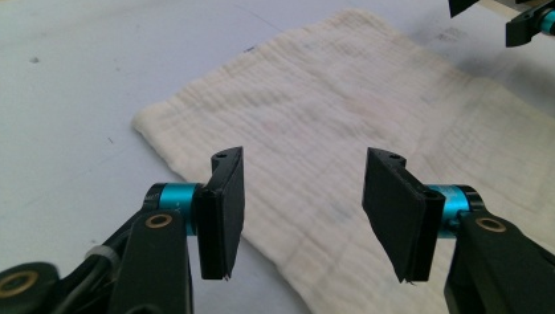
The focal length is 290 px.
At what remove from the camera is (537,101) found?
1.015 feet

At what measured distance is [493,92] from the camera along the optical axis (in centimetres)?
30.7

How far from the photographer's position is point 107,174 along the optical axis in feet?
0.552

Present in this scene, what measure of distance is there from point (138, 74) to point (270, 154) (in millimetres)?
124

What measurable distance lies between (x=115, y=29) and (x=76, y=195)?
0.169m

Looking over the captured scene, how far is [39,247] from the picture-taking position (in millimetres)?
139

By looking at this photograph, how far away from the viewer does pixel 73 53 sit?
22.6 cm

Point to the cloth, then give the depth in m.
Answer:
[341, 110], 0.242 m

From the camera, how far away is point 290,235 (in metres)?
0.166

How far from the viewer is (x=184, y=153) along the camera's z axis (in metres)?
0.187

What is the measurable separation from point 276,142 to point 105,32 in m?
0.185

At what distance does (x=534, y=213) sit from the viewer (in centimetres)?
21.0

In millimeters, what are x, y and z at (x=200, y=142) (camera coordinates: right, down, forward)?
(-52, -10, 194)

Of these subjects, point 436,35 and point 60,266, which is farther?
point 436,35

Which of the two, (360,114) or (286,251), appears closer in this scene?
(286,251)

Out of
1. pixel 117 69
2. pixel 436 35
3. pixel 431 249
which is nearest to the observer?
pixel 431 249

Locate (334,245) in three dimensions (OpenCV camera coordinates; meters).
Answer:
(0.033, 0.052, 0.167)

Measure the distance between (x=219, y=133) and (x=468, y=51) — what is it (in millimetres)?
339
